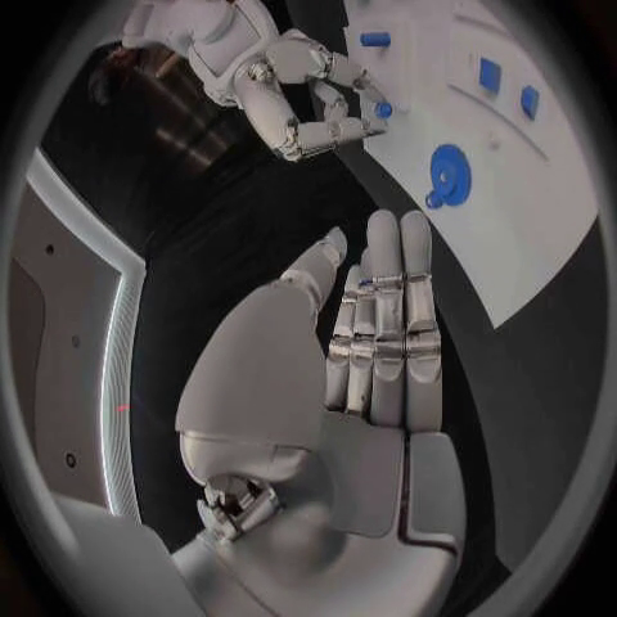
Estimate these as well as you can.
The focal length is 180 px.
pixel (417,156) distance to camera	7.5 inches.
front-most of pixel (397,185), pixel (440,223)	Pixel (440,223).
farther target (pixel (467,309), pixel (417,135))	Pixel (467,309).
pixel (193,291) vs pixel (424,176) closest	Pixel (424,176).
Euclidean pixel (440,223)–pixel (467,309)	4.6 inches.
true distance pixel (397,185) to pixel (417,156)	3.5 inches.
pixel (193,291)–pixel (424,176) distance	38.7 inches.
